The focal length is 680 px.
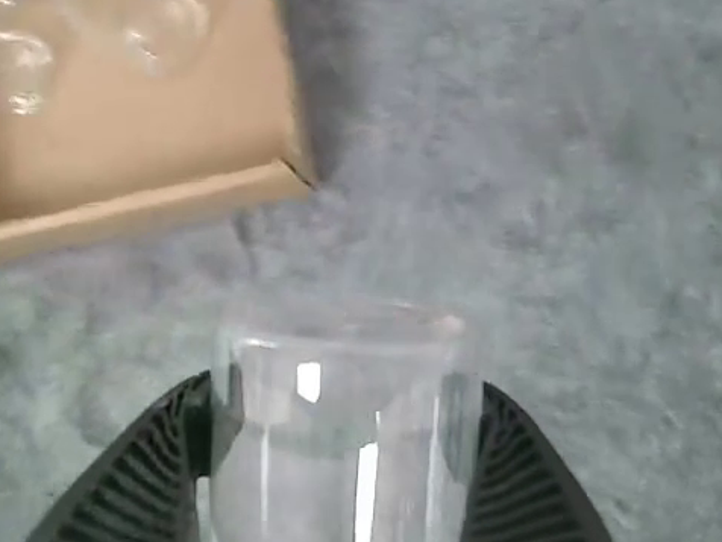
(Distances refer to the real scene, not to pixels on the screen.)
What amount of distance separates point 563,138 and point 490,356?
90 millimetres

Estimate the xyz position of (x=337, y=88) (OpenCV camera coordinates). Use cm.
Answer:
(-1.0, -7.5, 28.3)

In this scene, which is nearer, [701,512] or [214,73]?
[701,512]

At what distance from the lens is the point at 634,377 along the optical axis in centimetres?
26.3

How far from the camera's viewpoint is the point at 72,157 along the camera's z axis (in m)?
0.30

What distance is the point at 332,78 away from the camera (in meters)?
0.28

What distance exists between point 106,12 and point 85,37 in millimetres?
14

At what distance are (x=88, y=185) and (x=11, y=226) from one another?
0.06 m

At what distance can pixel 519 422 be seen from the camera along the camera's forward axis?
0.11 meters

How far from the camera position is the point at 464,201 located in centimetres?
27.4

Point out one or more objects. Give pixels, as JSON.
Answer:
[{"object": "box", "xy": [87, 202]}]

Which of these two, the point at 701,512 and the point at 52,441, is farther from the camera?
the point at 52,441

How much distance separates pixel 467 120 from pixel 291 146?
0.08 meters

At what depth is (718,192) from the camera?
0.859 feet

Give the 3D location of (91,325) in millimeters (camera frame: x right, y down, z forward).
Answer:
(-114, 23, 290)

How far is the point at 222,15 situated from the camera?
11.47 inches

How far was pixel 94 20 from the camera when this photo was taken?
11.80 inches
